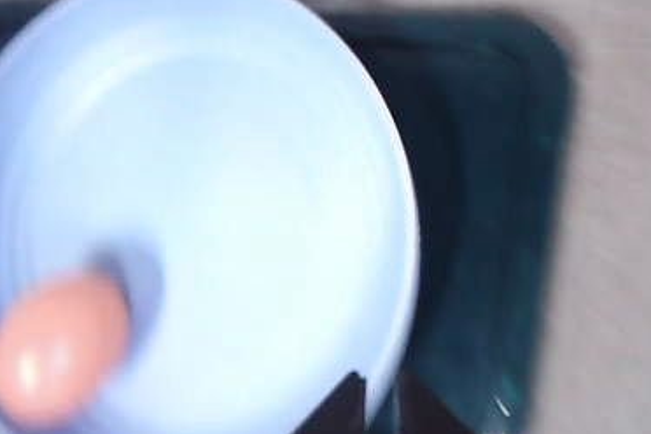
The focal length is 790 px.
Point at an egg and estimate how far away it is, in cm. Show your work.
Pixel: (60, 338)
Edge pixels: (15, 302), (101, 388)
Size in the image = sqrt((101 - 15)^2 + (388 - 302)^2) = 122 px
Real size ≈ 4.5 cm
Distance = focal length * real size / size in the image = 790 * 4.5 / 122 = 29.1 cm
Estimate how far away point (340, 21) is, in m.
0.280
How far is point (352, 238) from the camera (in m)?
0.273
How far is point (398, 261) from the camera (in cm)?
25.3
